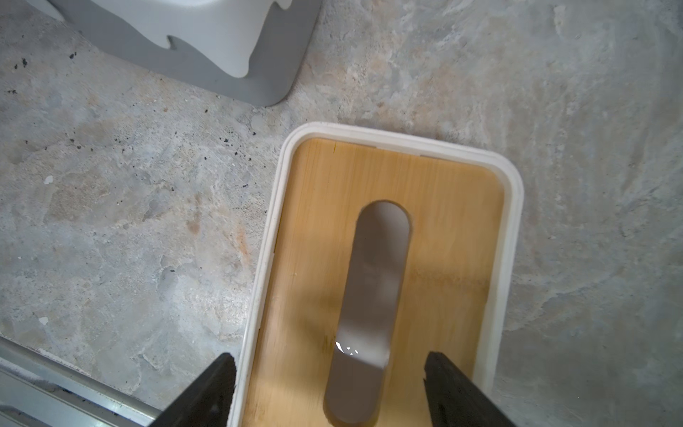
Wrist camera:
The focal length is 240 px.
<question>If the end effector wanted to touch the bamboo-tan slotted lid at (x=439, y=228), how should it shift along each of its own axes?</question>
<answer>right: 5.7 cm, up: 2.9 cm, forward: 5.2 cm</answer>
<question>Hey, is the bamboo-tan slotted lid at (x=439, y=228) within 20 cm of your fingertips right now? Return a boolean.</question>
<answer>true</answer>
